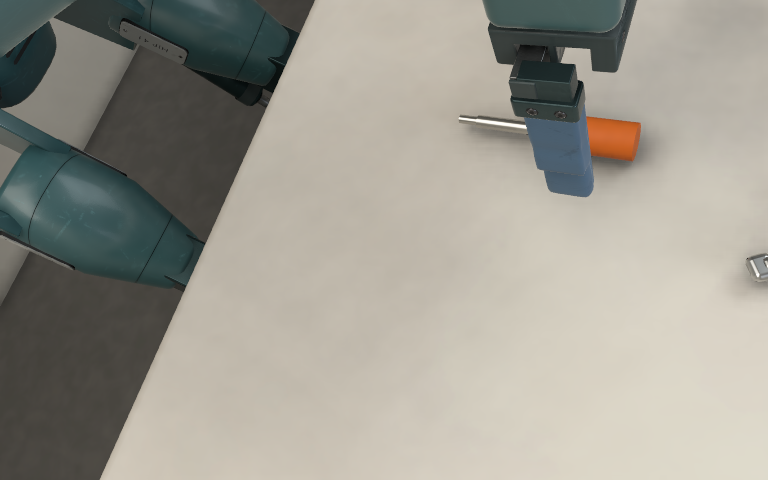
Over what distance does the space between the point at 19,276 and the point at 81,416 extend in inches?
15.95

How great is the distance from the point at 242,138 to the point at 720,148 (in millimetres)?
1223

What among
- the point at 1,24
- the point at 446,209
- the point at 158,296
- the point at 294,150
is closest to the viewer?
the point at 1,24

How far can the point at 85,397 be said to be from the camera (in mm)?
1345

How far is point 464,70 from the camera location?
1.522 feet

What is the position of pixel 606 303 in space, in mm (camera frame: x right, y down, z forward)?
(119, 34, 369)

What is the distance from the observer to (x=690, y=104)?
40.1 centimetres

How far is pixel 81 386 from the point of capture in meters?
1.359

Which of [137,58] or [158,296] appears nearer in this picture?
[158,296]

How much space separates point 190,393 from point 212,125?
1189mm

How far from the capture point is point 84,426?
1318 mm

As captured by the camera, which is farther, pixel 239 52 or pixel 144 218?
pixel 239 52

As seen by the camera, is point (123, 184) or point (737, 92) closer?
point (737, 92)

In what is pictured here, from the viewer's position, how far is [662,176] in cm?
38.8

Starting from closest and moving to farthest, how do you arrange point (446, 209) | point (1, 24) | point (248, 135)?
point (1, 24) → point (446, 209) → point (248, 135)

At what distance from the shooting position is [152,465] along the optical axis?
418mm

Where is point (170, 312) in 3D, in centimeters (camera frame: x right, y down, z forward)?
(-42.3, 14.3, 136.2)

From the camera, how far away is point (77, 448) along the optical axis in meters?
1.303

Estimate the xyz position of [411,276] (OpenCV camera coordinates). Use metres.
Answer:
(0.017, 0.022, 0.414)

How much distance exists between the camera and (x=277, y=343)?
0.425 meters

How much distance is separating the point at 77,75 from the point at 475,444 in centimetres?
152.2

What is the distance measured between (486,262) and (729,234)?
0.129 metres

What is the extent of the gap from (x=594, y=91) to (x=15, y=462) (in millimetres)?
1348
